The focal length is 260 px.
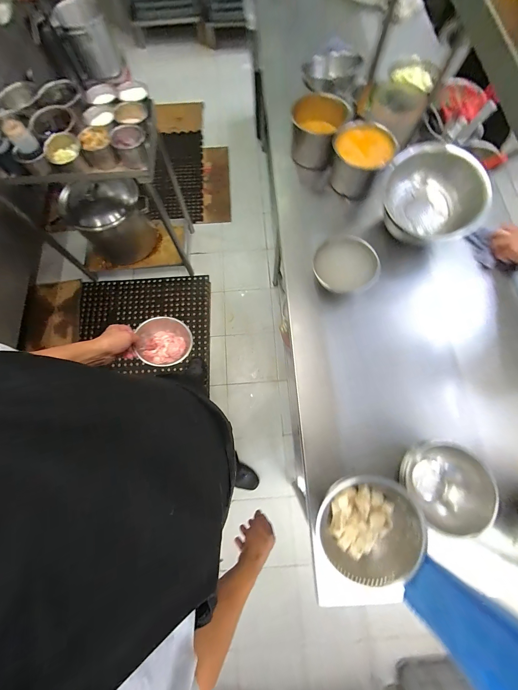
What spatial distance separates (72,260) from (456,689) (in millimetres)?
2946

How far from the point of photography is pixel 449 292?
86.8cm

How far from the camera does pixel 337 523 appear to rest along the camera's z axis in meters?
0.51

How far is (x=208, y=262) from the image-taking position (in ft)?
6.14

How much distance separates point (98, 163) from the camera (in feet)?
3.46

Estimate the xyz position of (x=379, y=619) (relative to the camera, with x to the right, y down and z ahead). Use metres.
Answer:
(0.615, 1.398, 1.314)

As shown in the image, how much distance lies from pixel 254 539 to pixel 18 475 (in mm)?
629

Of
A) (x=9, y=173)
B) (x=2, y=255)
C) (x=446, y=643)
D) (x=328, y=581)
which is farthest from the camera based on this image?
(x=2, y=255)

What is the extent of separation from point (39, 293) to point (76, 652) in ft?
7.65

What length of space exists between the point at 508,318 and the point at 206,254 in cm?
169.7

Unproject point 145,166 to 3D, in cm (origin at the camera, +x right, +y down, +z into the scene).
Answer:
(-45.6, -71.8, 103.6)

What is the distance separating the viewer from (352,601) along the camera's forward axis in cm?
54.4

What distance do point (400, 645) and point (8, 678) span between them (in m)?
1.86

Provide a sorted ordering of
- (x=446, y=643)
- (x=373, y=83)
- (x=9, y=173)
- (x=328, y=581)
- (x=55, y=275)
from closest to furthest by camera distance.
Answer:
(x=446, y=643), (x=328, y=581), (x=373, y=83), (x=9, y=173), (x=55, y=275)

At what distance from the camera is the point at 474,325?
84.1 centimetres

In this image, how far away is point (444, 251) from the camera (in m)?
0.82

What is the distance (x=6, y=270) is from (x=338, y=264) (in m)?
2.13

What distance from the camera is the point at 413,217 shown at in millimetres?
752

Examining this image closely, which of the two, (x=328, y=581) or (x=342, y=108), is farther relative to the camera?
(x=342, y=108)

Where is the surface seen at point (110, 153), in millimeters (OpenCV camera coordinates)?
(-591, -762, 1030)

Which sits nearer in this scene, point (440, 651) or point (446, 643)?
point (446, 643)

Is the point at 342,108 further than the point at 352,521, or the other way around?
the point at 342,108

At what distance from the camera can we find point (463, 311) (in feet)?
2.80
